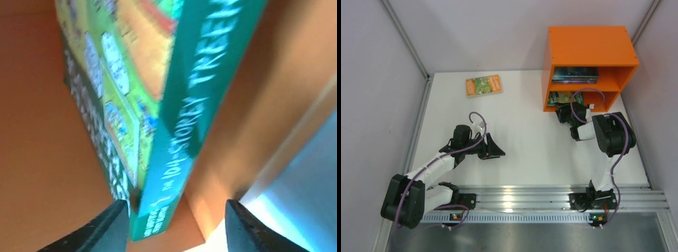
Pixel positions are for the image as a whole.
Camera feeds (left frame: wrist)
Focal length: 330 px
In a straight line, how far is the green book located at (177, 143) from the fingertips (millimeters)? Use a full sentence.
Measured at the fingertips, my distance to the green book located at (177, 143) is 45 millimeters.
